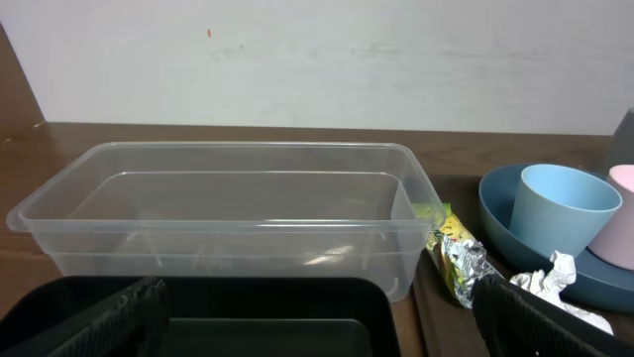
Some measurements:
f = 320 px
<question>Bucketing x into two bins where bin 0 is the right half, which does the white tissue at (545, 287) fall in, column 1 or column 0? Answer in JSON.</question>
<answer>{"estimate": "column 0"}</answer>
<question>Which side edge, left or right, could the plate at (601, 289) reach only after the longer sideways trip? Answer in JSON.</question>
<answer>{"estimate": "left"}</answer>
